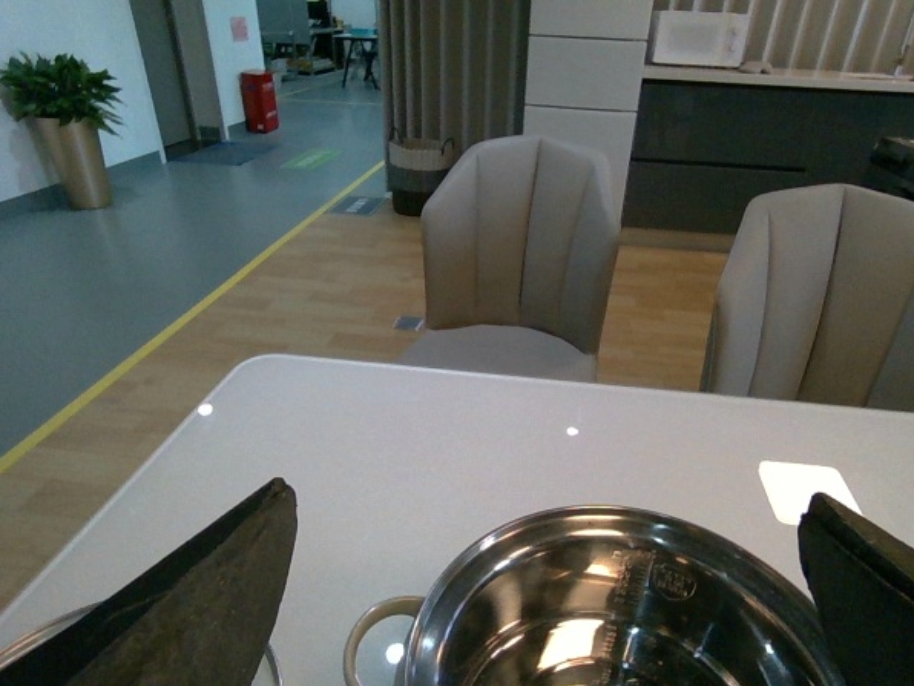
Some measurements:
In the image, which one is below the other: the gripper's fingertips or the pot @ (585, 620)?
the pot @ (585, 620)

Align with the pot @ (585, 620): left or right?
right

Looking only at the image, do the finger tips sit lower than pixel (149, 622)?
no

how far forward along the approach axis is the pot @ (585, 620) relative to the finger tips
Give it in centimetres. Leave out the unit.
19.7

